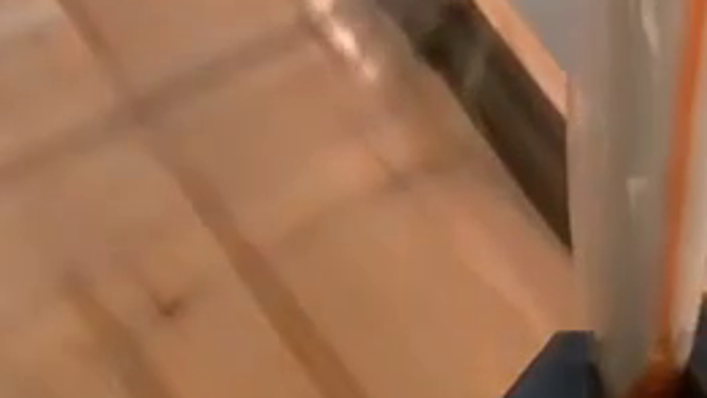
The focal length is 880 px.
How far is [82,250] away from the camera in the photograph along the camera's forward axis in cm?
28.6

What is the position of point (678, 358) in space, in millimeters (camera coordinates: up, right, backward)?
(-17, 34, -87)

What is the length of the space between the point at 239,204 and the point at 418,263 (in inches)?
2.35

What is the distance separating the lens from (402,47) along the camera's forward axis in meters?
0.327

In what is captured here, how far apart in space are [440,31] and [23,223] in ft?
0.487

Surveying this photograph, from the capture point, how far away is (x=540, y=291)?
0.288 metres

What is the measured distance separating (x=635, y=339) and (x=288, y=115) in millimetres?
234

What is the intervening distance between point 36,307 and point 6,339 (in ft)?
0.038

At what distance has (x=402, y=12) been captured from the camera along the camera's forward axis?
1.084 feet

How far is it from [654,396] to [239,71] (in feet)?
0.811

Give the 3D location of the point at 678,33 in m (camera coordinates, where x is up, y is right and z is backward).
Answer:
(0.014, 0.027, -0.071)

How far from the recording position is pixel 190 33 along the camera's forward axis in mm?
323

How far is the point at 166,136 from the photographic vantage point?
0.304 metres

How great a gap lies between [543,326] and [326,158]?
92 millimetres

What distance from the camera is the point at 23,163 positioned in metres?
0.297

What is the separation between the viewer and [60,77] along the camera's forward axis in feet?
1.022

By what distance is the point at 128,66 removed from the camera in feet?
1.033

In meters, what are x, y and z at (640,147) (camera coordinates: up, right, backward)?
(0.005, 0.026, -0.077)
